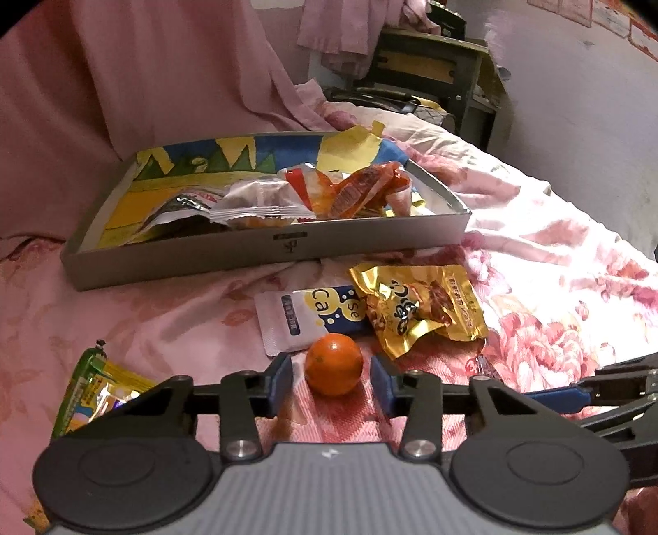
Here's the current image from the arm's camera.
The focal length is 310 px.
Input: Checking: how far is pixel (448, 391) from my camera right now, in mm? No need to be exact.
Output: Approximately 95mm
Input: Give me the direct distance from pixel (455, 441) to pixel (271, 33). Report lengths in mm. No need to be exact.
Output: Approximately 755mm
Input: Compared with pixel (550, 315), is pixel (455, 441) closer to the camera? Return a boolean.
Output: True
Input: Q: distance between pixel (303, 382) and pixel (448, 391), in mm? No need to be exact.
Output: Approximately 87mm
